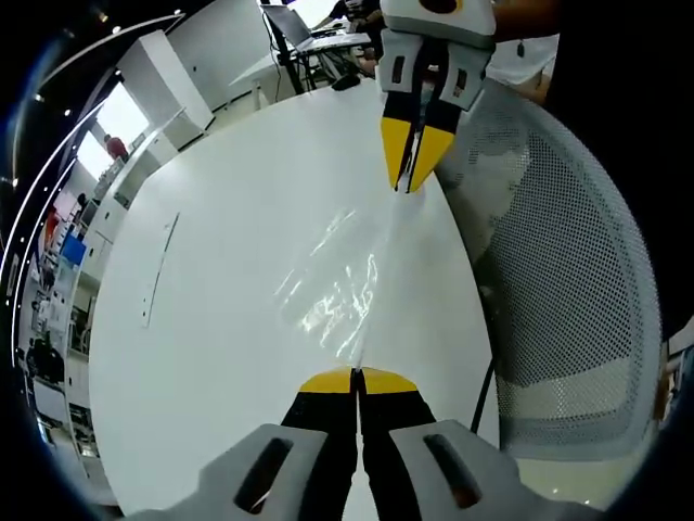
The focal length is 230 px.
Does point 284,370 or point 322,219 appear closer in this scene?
point 284,370

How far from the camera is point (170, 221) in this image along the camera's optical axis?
1.484ft

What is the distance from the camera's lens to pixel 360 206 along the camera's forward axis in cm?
31.8

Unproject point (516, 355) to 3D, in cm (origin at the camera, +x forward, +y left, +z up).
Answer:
(18.7, -17.9, -10.4)

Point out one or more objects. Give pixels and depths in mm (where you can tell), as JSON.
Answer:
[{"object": "clear plastic zip bag", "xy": [336, 288]}, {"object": "grey mesh chair", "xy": [575, 293]}, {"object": "white worktop", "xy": [217, 326], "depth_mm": 282}]

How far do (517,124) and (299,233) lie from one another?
0.323 metres

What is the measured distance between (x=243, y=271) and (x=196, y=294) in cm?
10.7

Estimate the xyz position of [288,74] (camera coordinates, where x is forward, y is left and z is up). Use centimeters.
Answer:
(69.3, 26.5, 77.2)

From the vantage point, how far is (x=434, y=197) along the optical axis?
0.299m

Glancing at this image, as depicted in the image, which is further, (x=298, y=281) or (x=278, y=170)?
(x=278, y=170)

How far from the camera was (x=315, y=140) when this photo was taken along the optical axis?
1.417ft

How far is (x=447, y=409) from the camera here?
7.11 inches

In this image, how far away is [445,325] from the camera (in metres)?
0.222

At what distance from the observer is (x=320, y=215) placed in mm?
327

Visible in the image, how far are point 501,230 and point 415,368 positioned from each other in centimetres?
18.4

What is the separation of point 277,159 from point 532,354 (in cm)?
53.6

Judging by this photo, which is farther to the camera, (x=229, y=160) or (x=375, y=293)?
(x=229, y=160)

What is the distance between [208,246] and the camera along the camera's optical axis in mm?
362
